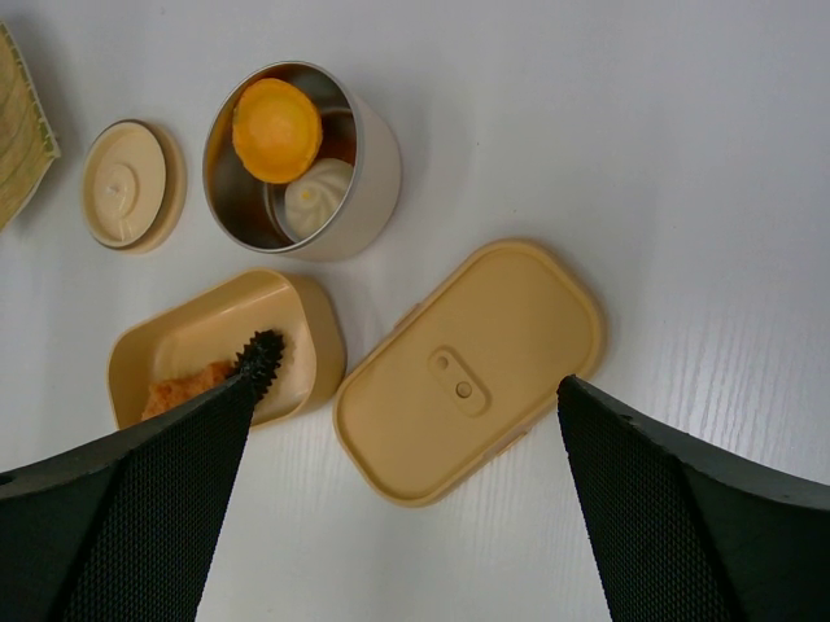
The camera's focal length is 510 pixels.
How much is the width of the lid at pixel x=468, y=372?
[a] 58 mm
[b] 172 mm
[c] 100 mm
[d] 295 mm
c
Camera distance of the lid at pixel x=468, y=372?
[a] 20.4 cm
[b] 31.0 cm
b
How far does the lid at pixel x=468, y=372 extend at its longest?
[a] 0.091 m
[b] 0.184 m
b
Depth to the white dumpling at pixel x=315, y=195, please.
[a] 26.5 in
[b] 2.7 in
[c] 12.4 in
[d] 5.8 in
c
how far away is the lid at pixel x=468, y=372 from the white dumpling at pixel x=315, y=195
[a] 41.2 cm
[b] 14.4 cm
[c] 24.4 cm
b
